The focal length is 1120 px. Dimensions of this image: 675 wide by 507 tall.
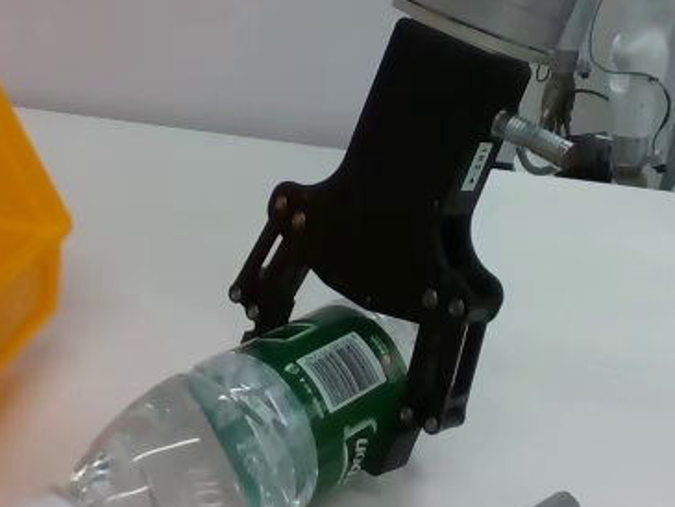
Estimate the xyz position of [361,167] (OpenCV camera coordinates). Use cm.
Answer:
(0.8, -2.8, 36.9)

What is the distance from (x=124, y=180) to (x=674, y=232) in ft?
1.093

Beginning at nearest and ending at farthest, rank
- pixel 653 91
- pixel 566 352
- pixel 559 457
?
pixel 559 457 → pixel 566 352 → pixel 653 91

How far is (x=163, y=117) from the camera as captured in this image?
0.790 m

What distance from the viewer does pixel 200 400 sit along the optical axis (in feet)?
1.106

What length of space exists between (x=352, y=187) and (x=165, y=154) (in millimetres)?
366

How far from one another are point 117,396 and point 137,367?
0.024m

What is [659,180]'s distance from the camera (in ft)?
6.635

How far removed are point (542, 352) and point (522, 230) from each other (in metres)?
0.150

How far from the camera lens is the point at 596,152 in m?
2.073

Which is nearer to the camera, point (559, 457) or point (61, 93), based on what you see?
point (559, 457)

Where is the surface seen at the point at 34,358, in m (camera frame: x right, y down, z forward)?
(-0.127, 0.044, 0.477)

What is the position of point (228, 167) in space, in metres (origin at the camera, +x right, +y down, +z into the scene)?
(-0.069, -0.054, 0.709)

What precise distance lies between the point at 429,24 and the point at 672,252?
0.363 m

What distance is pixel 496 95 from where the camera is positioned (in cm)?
34.2

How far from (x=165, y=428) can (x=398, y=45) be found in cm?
13.7

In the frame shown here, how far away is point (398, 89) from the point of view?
0.354 meters

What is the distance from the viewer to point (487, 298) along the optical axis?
1.206 feet

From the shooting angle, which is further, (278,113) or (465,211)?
(278,113)

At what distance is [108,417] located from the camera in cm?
44.3

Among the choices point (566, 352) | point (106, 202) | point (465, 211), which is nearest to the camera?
point (465, 211)

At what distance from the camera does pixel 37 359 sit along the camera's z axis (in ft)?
1.562

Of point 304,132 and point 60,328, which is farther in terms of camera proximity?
point 304,132
